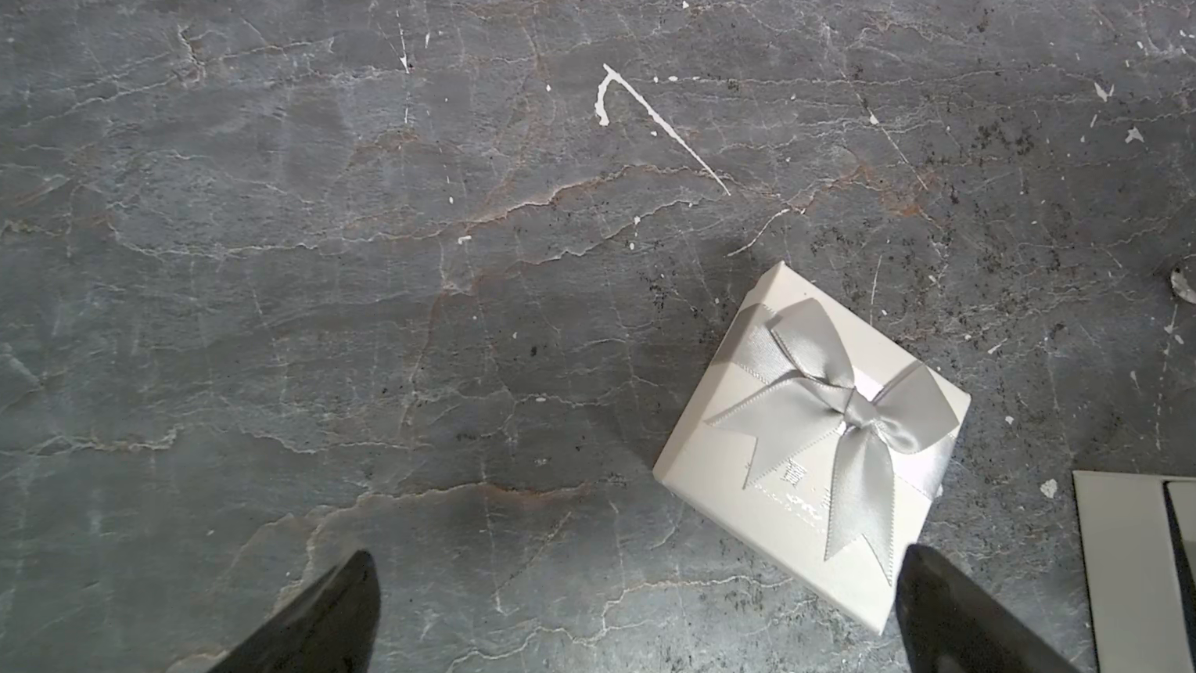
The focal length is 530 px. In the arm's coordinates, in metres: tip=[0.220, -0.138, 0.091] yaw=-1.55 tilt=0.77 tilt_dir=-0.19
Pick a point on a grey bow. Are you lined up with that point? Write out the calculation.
Grey bow: pixel (794, 354)
Where the gripper would land if it went straight down: (591, 526)
Gap right in the picture ≈ 0.056 m
Gap up in the picture ≈ 0.048 m
Picture right, in the arm's axes = (cos(yaw), sin(yaw)) = (cos(-1.55), sin(-1.55)) = (0.021, -1.000)
Picture up, in the arm's axes = (-sin(yaw), cos(yaw)) = (1.000, 0.021)
Move = gap right · picture right + gap up · picture up = 0.056 · (0.021, -1.000) + 0.048 · (1.000, 0.021) = (0.049, -0.055) m
Goal = tip + move = (0.220, -0.138) + (0.049, -0.055) = (0.269, -0.193) m
Distance to move = √(0.049² + (-0.055)²) = 0.074 m
Lined up (within 0.02 m)? 0.074 ≥ 0.02, so no
